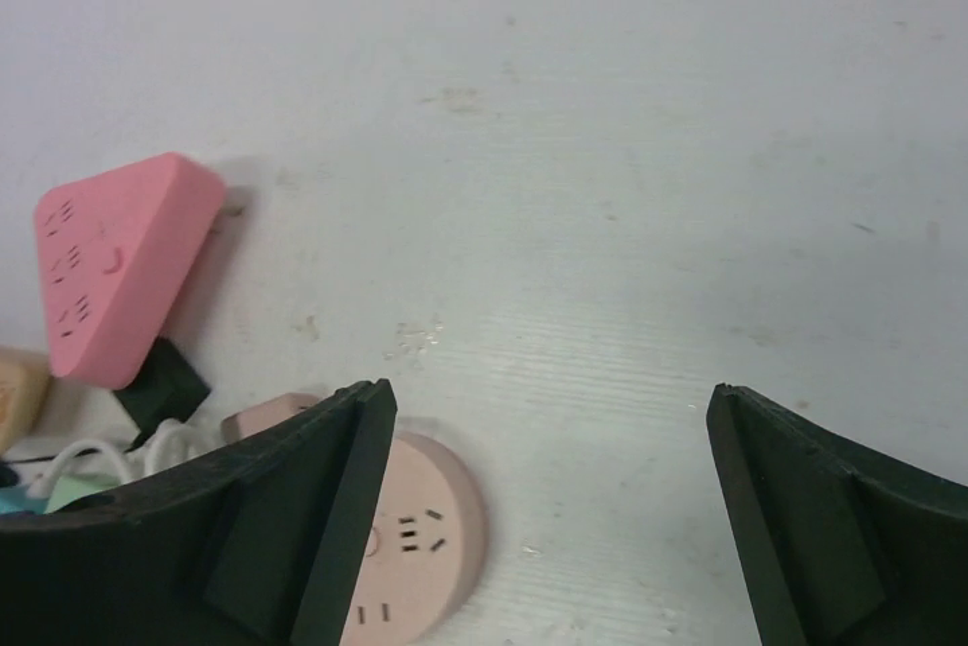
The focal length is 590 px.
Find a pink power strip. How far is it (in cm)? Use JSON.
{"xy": [123, 221], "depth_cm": 32.3}
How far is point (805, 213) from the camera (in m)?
0.29
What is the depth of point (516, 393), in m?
0.30
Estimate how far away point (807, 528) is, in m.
0.09
